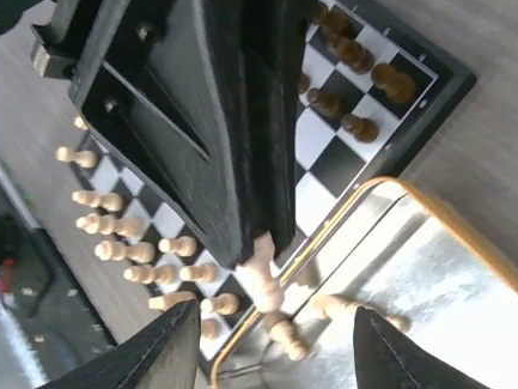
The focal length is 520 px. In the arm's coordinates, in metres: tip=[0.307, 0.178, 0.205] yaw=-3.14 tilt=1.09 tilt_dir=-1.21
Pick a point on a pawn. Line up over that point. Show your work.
Pawn: at (67, 155)
Going straight down, the gripper lands at: (456, 312)
Gap right in the image ≈ -0.343 m
Gap up in the image ≈ 0.143 m
Image right, in the arm's axes = (cos(yaw), sin(yaw)) = (cos(-3.14), sin(-3.14)) = (-1.000, -0.002)
Image up, in the arm's axes = (-sin(yaw), cos(yaw)) = (0.002, -1.000)
Move = gap right × image right + gap up × image up = -0.343 × (-1.000, -0.002) + 0.143 × (0.002, -1.000) = (0.343, -0.142) m
Goal = tip + move = (0.307, 0.178) + (0.343, -0.142) = (0.650, 0.036) m
Distance to move = √(0.343² + (-0.142)²) = 0.371 m
Lined up already (within 0.02 m)? 0.371 ≥ 0.02, so no
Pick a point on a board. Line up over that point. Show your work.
Board: at (339, 160)
Going straight down, the gripper lands at: (456, 312)
Gap right in the image ≈ -0.070 m
Gap up in the image ≈ 0.098 m
Image right, in the arm's axes = (cos(yaw), sin(yaw)) = (cos(-3.14), sin(-3.14)) = (-1.000, -0.002)
Image up, in the arm's axes = (-sin(yaw), cos(yaw)) = (0.002, -1.000)
Move = gap right × image right + gap up × image up = -0.070 × (-1.000, -0.002) + 0.098 × (0.002, -1.000) = (0.070, -0.098) m
Goal = tip + move = (0.307, 0.178) + (0.070, -0.098) = (0.377, 0.080) m
Distance to move = √(0.070² + (-0.098)²) = 0.120 m
Lined up already (within 0.02 m)? 0.120 ≥ 0.02, so no
